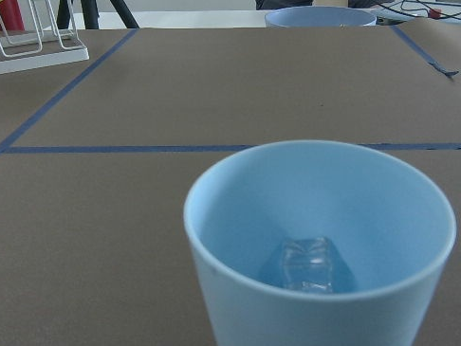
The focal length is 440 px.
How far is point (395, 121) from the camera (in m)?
0.377
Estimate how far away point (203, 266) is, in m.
0.112
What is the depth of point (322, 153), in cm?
16.0
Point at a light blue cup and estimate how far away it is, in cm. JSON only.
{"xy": [353, 195], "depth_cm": 16.1}
